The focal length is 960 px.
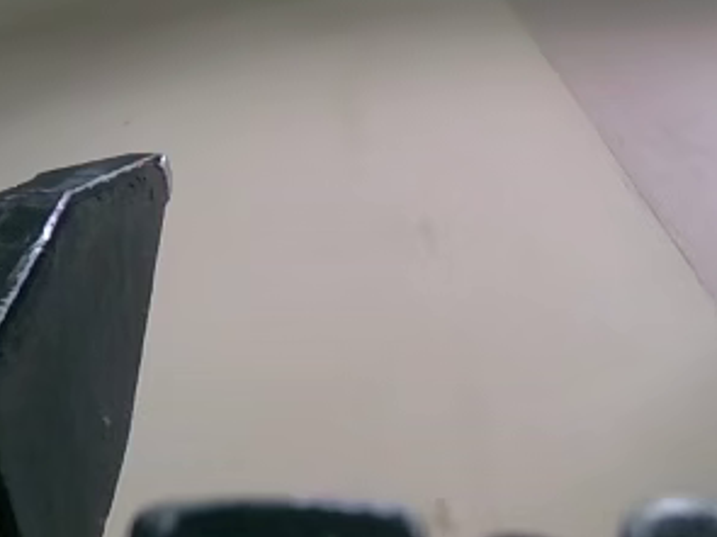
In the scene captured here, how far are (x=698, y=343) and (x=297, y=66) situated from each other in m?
0.171

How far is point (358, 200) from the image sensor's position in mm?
312

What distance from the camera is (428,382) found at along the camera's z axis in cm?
27.0

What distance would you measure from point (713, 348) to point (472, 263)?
74mm

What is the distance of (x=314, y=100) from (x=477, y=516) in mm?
160

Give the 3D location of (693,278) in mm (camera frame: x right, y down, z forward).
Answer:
(103, 3, 294)

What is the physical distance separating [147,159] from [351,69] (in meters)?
0.259

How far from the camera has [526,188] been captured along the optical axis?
316 mm

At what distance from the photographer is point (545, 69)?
0.352 metres

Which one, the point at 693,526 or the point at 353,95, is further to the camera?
the point at 353,95

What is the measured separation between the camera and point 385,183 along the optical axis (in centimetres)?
31.7

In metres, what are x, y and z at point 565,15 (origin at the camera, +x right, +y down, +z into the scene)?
(0.082, -0.100, 0.371)

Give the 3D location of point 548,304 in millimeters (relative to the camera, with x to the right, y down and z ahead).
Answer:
(56, 10, 287)

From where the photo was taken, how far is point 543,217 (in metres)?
0.308

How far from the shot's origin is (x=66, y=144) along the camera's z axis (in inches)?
12.90

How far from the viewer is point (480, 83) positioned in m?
0.347

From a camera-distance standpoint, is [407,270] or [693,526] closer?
[693,526]

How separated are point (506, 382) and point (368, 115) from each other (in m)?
0.114

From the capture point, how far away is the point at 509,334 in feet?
0.920

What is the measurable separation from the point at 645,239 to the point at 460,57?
10.2cm
